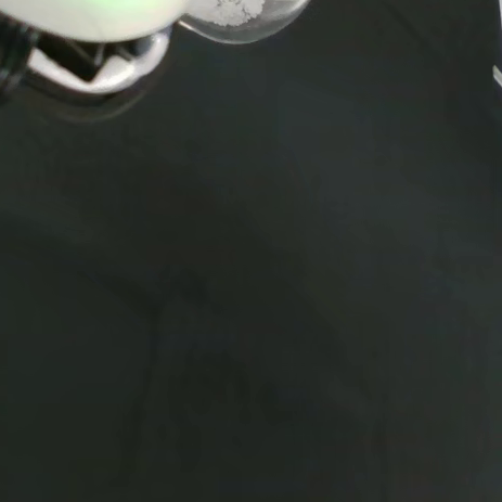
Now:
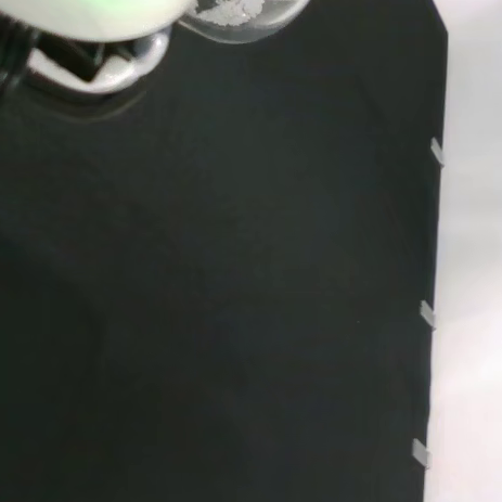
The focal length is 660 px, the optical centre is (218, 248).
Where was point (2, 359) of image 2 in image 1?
[64, 359]
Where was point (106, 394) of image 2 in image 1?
[176, 380]
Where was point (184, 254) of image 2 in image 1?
[237, 230]
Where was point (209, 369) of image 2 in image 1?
[282, 342]
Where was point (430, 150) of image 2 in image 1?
[494, 79]
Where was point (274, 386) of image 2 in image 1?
[355, 351]
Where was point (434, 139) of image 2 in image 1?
[495, 67]
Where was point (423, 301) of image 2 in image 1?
out of view
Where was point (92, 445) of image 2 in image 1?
[170, 433]
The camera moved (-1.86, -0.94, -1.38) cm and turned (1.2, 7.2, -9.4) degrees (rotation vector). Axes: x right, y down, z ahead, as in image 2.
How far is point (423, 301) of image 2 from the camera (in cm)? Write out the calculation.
Same point in image 1: out of view, so can't triangulate
Depth: about 79.4 cm
